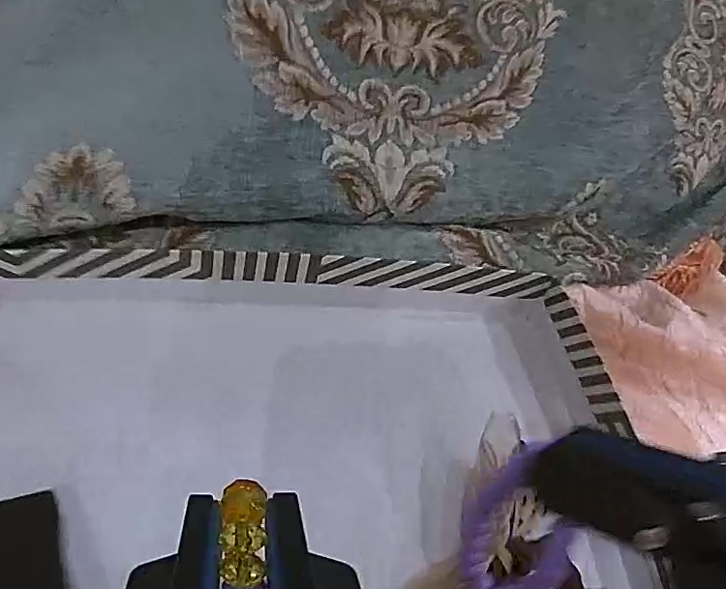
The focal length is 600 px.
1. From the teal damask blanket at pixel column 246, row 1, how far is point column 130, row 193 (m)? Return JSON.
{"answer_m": 0.114}
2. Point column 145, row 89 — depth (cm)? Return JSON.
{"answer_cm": 26.6}
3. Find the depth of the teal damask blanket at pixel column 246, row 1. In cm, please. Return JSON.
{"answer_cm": 26.9}
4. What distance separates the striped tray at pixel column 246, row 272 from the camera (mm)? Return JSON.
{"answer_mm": 301}
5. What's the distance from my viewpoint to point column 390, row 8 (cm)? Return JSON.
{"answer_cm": 30.6}
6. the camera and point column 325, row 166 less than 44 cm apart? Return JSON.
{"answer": true}
